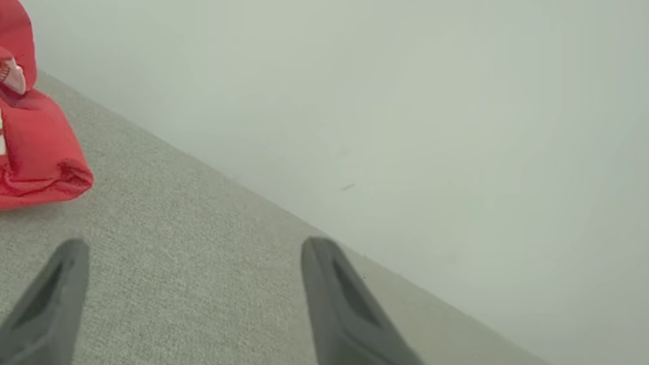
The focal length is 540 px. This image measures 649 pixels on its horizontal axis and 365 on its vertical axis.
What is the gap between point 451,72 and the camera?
25.69 inches

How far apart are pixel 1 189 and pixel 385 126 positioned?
49.2 cm

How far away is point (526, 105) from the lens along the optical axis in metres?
0.687

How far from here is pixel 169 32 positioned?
1.862 ft

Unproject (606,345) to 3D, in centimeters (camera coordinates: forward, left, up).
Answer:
(88.4, -41.6, -24.8)

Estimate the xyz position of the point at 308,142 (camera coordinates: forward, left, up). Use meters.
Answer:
(0.655, 0.021, 0.047)

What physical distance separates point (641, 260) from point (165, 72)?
681mm

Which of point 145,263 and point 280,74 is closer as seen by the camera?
point 145,263

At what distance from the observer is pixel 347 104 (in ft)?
2.109

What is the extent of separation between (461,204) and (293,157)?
8.86 inches

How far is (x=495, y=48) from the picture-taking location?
2.131 ft

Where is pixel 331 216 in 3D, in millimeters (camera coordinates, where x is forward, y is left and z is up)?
(704, -7, -45)

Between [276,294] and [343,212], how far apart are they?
1.181ft

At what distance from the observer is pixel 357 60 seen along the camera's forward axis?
2.048 ft

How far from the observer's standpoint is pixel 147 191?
348 mm

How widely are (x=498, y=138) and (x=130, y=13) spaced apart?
1.466ft

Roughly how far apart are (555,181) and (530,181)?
0.032m

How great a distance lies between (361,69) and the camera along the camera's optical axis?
0.630m

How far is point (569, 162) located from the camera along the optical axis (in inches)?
28.83

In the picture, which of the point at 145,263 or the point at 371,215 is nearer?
the point at 145,263

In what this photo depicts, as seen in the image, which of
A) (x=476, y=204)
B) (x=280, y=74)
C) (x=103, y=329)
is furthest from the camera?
(x=476, y=204)

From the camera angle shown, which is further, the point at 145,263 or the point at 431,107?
the point at 431,107

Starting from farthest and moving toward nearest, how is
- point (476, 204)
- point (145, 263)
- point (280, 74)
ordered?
1. point (476, 204)
2. point (280, 74)
3. point (145, 263)
